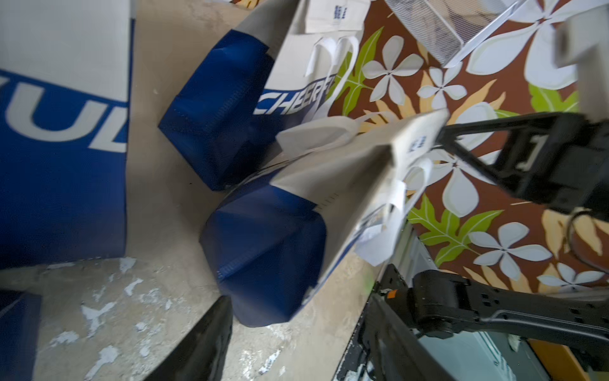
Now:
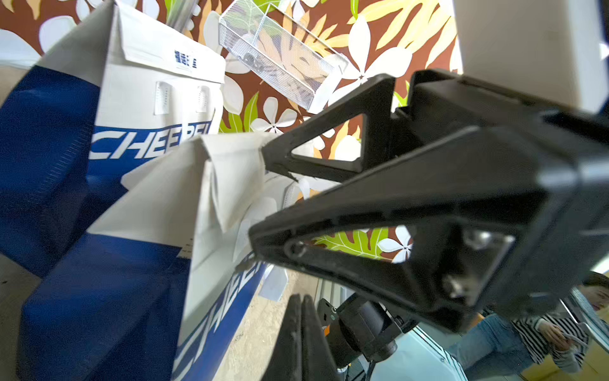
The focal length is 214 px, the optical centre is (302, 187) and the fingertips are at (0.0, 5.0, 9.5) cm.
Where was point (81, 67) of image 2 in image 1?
[260, 27]
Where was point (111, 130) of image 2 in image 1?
[272, 92]
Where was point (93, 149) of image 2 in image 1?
[258, 106]
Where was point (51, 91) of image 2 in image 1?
[234, 49]
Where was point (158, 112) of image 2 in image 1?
[306, 74]
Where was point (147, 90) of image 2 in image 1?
[306, 54]
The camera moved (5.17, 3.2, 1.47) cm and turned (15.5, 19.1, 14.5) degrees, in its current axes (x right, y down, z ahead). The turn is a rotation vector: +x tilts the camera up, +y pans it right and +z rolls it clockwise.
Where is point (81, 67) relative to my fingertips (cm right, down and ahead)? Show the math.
In image 1: (260, 27)
Lens distortion: small
With the camera's turn undone = (260, 27) rotated by (-15.5, -19.1, -14.5) degrees = (157, 111)
Parallax in x = 157 - 81 = 76 px
Pixels from centre = 157 - 302 = -145 px
Depth = (focal length * move right - pixels from centre * move ahead) / parallax = (214 * 5.17 - (-145) * 1.47) / 76 = (1106.38 - (-213.15)) / 76 = 1319.53 / 76 = 17.4 cm
Right of the camera: about -18.1 cm
Down from the camera: about -9.1 cm
Offset = (right, down, depth) - fingertips = (-18.1, -9.1, 17.4) - (0.0, 5.0, 9.5) = (-18.1, -14.1, 7.9) cm
Would closing now pinch that exact spot? no
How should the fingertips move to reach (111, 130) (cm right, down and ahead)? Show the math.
In image 1: (272, 92)
Lens distortion: small
With the camera's turn undone = (272, 92) rotated by (-15.5, -19.1, -14.5) degrees = (181, 168)
Parallax in x = 181 - 111 = 70 px
Pixels from centre = 181 - 302 = -121 px
Depth = (focal length * move right - pixels from centre * move ahead) / parallax = (214 * 5.17 - (-121) * 1.47) / 70 = (1106.38 - (-177.87)) / 70 = 1284.25 / 70 = 18.3 cm
Right of the camera: about -16.4 cm
Down from the camera: about -4.5 cm
Offset = (right, down, depth) - fingertips = (-16.4, -4.5, 18.3) - (0.0, 5.0, 9.5) = (-16.4, -9.5, 8.8) cm
Would closing now pinch that exact spot? no
